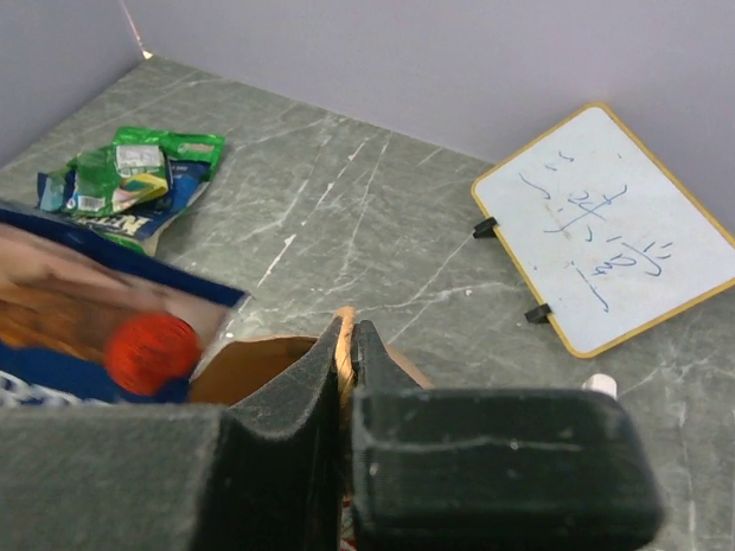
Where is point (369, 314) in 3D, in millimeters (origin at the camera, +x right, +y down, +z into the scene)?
(2, 51, 605)

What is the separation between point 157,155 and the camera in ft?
2.277

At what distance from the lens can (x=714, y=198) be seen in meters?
0.645

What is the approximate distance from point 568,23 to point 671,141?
0.214 m

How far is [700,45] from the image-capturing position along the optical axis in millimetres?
519

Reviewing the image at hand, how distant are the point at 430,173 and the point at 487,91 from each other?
14.7 centimetres

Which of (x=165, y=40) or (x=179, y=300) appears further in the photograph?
(x=165, y=40)

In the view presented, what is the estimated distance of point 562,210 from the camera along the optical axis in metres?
0.608

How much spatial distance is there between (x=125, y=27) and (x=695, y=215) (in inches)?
39.89

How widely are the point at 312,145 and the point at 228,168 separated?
144 mm

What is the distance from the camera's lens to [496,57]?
0.638 m

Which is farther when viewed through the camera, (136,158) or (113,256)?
(136,158)

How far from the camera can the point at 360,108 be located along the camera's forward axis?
80.9 centimetres

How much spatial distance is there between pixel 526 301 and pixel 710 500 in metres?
0.284

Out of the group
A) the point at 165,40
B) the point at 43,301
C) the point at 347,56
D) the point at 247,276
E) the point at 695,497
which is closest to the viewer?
the point at 43,301

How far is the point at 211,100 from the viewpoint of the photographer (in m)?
0.852

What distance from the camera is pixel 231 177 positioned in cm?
74.1

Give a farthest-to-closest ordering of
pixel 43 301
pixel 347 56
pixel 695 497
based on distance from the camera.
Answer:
pixel 347 56 > pixel 695 497 > pixel 43 301

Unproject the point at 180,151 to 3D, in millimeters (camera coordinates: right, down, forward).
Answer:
(-301, -201, 749)

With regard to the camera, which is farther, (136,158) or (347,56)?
(347,56)

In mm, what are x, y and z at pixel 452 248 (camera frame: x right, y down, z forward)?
(121, -39, 664)

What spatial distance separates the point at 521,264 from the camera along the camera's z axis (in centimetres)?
61.4

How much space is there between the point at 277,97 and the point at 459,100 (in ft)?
1.123
